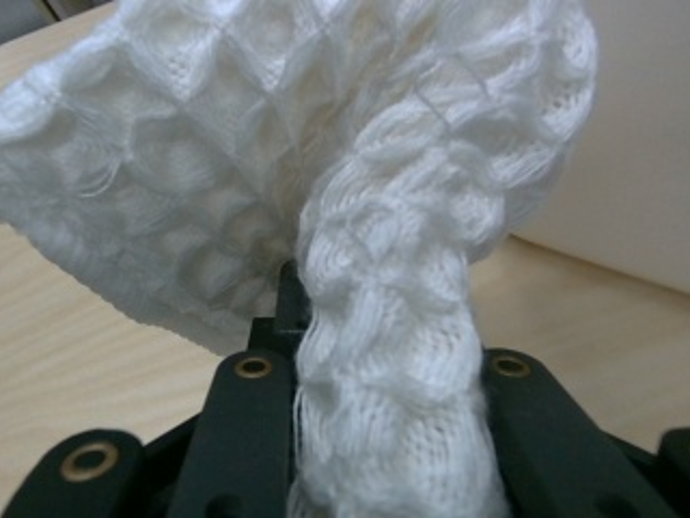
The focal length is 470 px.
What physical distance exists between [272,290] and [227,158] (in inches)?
1.40

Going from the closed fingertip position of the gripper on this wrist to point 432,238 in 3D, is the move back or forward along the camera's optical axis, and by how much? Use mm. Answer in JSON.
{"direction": "back", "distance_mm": 38}

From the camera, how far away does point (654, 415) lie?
0.554 feet

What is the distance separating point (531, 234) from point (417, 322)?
0.512ft

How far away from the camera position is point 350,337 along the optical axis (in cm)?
7.0

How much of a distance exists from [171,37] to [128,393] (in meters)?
0.17

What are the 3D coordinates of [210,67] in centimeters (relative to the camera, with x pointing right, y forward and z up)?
(-2.2, 7.4, 3.1)

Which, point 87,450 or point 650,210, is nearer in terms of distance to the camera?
point 87,450

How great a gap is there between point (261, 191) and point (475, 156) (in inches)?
1.50

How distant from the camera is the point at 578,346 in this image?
184 mm

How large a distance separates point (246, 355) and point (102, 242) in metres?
0.03

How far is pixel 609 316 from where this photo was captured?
0.617ft

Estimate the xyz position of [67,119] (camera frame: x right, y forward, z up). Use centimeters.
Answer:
(-4.5, 7.2, 2.2)

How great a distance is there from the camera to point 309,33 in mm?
76

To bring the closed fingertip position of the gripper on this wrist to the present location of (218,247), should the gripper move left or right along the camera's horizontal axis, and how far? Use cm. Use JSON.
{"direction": "left", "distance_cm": 2.7}

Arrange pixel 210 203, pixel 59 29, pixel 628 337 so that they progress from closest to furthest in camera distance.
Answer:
pixel 210 203
pixel 628 337
pixel 59 29

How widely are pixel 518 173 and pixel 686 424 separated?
0.14m

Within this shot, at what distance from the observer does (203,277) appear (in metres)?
0.09

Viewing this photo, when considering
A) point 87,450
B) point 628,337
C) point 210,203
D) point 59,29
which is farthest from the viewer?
point 59,29

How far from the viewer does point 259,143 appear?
8.1cm

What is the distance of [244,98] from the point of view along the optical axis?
77 mm

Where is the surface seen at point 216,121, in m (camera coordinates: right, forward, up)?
(-0.022, 0.077, 0.023)

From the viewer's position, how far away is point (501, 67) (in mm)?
79

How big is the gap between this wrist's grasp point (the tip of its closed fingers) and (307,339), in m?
0.04

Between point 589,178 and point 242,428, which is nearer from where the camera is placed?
point 242,428

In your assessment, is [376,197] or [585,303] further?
[585,303]

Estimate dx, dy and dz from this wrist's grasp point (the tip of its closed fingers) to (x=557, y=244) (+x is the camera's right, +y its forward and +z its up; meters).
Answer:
(0.088, 0.091, 0.014)
